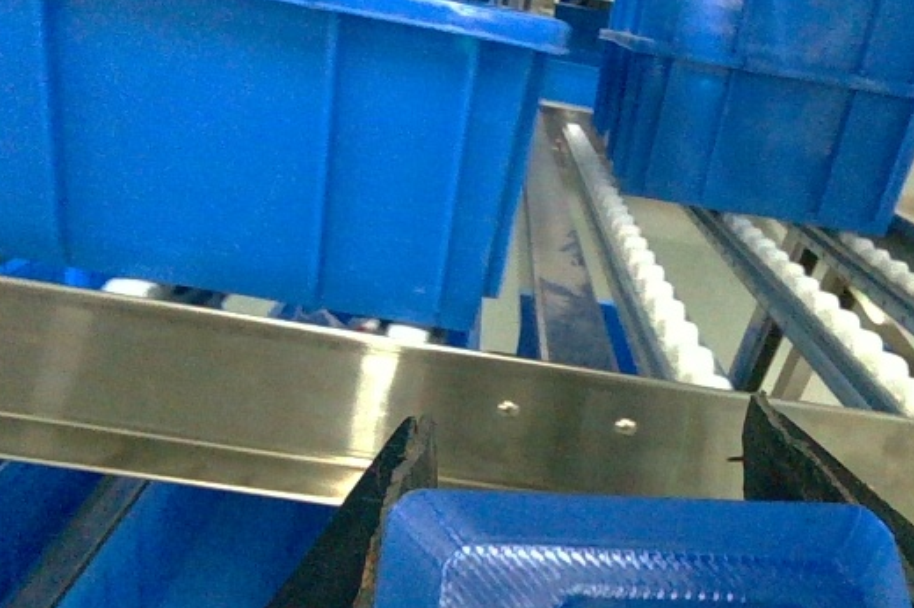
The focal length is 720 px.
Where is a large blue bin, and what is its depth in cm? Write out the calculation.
Position in the image: (505, 589)
Endpoints: (377, 588), (906, 588)
Apparent span = 906 − 377 = 529 px
True span ≈ 4.7 cm
Distance from the camera = focal length × true span / apparent span = 720 × 4.7 / 529 = 6.4 cm
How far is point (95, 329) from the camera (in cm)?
31.8
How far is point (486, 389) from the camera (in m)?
0.33
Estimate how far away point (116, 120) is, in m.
0.33
